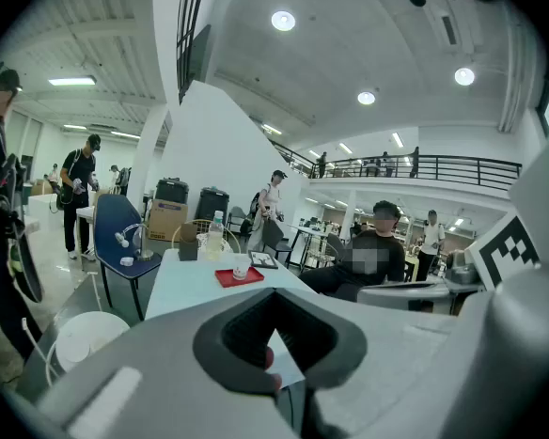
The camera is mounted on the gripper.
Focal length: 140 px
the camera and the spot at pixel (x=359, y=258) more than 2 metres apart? No.
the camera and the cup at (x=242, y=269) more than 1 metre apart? No.
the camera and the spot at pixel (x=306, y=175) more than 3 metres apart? Yes.
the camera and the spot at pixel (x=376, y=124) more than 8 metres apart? No.
